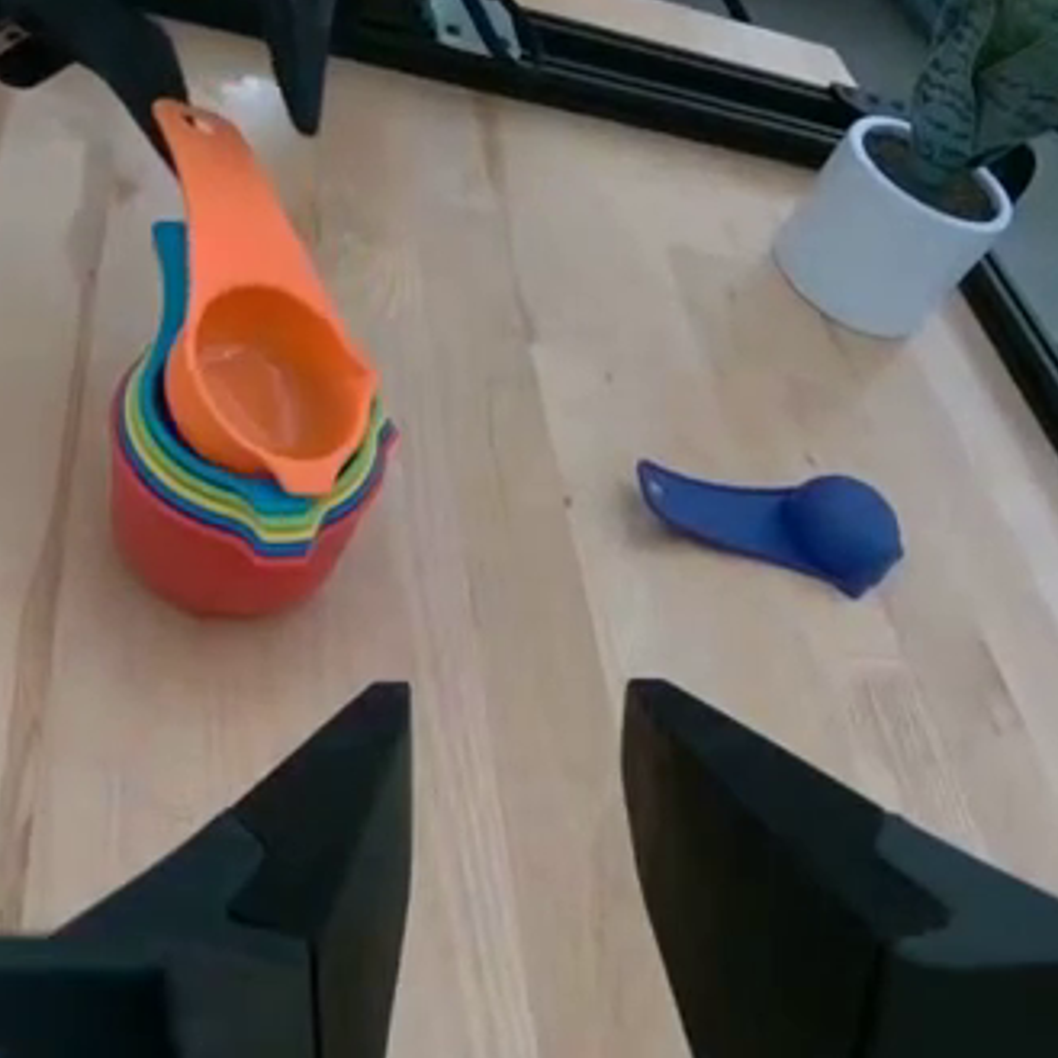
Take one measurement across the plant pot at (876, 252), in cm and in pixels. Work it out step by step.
Actual size: about 8.6 cm
Opposite edges: (817, 182), (958, 278)
Apparent size = sqrt((958 - 817)^2 + (278 - 182)^2) = 171 px
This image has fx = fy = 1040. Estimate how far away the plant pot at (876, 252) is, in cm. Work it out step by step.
Distance = focal length * actual size / apparent size = 1040 * 8.6 / 171 = 52.3 cm
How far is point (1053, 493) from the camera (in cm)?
51.8
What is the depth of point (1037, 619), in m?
0.46
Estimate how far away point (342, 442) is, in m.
0.31
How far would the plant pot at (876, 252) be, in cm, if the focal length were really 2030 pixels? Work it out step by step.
Distance = focal length * actual size / apparent size = 2030 * 8.6 / 171 = 102.1 cm
